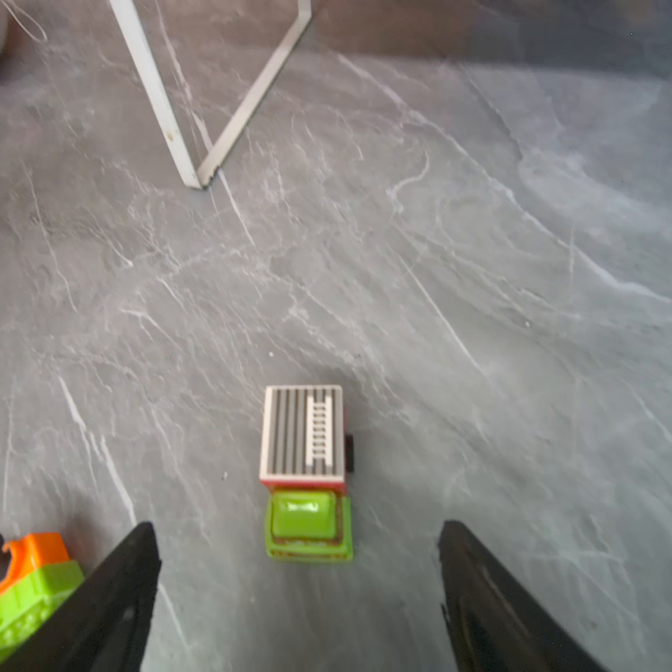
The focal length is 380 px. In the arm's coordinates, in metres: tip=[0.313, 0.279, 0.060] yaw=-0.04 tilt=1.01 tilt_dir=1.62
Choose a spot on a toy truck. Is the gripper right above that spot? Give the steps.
Toy truck: at (305, 465)
Going straight down, the gripper lands at: (311, 548)
Error right in the picture ≈ -0.001 m
Error up in the picture ≈ 0.021 m
Picture right, in the arm's axes = (cos(yaw), sin(yaw)) = (cos(-0.04), sin(-0.04)) = (0.999, -0.040)
Picture up, in the arm's axes = (-sin(yaw), cos(yaw)) = (0.040, 0.999)
Move = error right × picture right + error up × picture up = -0.001 × (0.999, -0.040) + 0.021 × (0.040, 0.999) = (0.000, 0.021) m
Target = tip + move = (0.313, 0.279) + (0.000, 0.021) = (0.313, 0.300) m
Distance to move = √(0.000² + 0.021²) = 0.021 m
Lined up (within 0.02 m)? 0.021 ≥ 0.02, so no
